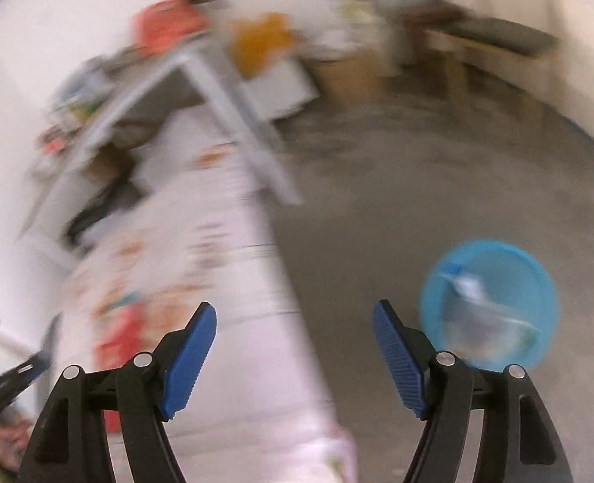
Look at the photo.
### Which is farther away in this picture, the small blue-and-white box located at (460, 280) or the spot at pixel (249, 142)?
The spot at pixel (249, 142)

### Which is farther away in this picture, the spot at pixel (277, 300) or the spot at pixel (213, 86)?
The spot at pixel (213, 86)

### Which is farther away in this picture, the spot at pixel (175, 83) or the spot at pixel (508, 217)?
The spot at pixel (175, 83)

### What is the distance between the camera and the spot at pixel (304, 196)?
1046 mm

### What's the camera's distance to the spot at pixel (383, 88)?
1149 mm

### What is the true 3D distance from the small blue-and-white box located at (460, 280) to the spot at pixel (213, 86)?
757 mm

